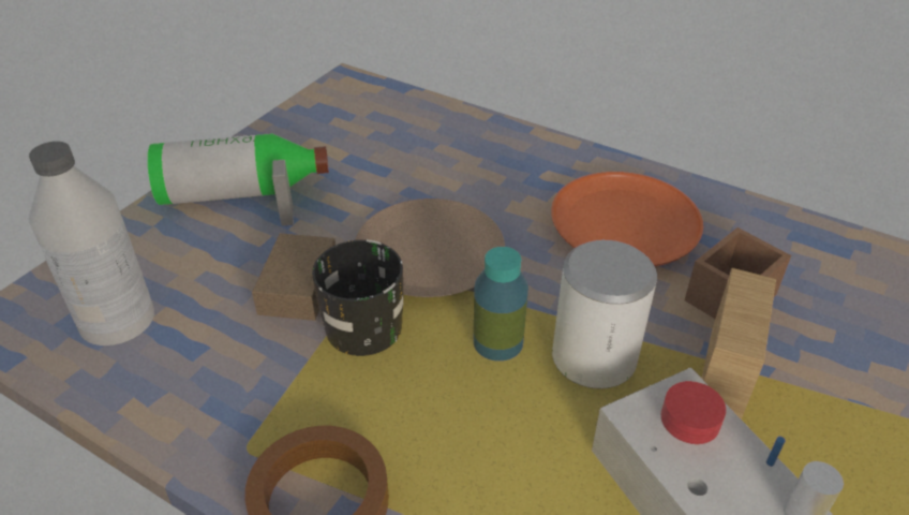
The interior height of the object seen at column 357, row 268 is 6cm.
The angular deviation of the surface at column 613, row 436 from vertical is 0 degrees.
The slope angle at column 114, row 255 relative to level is 90 degrees.
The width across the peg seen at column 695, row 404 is 4cm.
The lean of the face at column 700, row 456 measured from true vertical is 90 degrees.
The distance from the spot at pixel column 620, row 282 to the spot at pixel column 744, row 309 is 11cm.
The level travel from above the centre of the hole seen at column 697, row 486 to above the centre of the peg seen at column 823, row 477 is 7cm.
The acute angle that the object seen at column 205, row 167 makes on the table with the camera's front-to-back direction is 81 degrees.
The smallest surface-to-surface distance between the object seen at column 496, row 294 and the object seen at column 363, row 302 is 6cm.
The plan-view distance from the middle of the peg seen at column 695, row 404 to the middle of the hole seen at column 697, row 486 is 6cm.
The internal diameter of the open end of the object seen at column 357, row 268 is 7cm.
